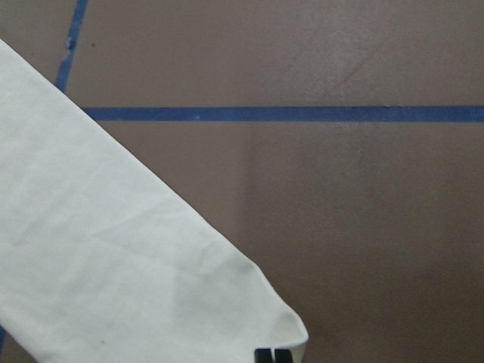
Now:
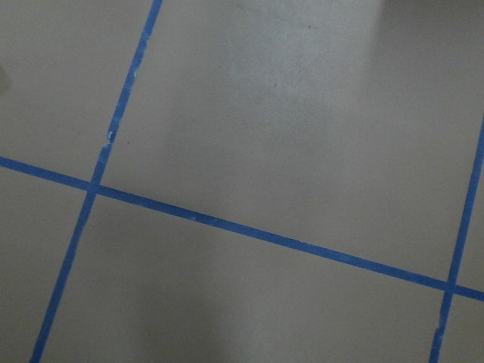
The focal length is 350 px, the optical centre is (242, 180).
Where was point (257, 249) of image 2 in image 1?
[312, 139]
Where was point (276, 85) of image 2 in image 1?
out of view
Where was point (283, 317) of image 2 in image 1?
[393, 244]
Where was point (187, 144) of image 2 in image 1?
[173, 23]
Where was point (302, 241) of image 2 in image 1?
[388, 107]
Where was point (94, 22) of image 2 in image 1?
out of view
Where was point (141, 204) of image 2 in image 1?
[119, 118]
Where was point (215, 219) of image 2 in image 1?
[231, 111]
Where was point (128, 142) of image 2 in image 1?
[95, 45]
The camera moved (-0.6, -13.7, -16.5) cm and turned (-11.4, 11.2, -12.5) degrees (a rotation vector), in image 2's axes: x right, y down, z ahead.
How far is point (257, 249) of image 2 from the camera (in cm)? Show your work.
Same point in image 1: (312, 139)
Lens distortion: small
Corrected for the turn = (312, 139) rotated by (11.4, -11.2, 12.5) degrees = (259, 77)
Disparity in y = 77 - 249 = -172 px
Pixels from centre = 77 - 180 = -103 px
Depth = (focal length · move down - pixels from centre · move ahead) / disparity = (350 · (-13.7) - (-103) · (-16.5)) / (-172) = (-4795 - 1699.5) / (-172) = -6494.5 / (-172) = 37.8 cm
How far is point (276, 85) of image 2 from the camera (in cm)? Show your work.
Same point in image 1: out of view, so can't triangulate
Depth ≈ 39.2 cm
